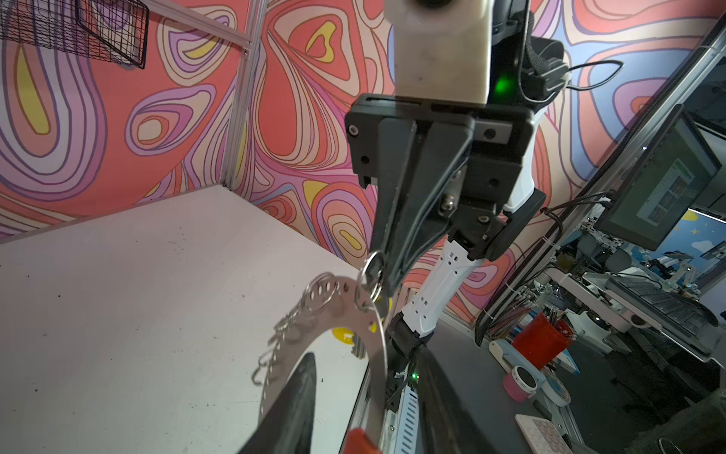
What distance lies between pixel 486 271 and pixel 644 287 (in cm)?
33.1

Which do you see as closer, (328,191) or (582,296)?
(582,296)

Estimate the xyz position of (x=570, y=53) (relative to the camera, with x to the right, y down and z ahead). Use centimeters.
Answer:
(46.3, -35.7, 57.2)

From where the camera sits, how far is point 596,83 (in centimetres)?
57.6

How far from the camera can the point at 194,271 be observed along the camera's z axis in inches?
23.14

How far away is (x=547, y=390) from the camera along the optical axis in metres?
0.725

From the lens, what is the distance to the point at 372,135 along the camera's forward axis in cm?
15.1

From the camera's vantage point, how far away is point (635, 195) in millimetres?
502

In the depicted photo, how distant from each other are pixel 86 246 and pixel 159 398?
366mm

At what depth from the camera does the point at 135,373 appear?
39.9cm

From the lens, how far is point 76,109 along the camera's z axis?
0.515 m

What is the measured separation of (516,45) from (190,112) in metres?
0.839

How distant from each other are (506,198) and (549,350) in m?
0.865

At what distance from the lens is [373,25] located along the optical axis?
671mm

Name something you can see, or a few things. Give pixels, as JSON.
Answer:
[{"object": "small split ring", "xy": [371, 275]}]

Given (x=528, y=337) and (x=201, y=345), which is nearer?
(x=201, y=345)

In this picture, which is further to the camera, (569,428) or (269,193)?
(269,193)

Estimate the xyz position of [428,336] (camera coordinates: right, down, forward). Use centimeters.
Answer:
(12.7, 21.5, 51.6)
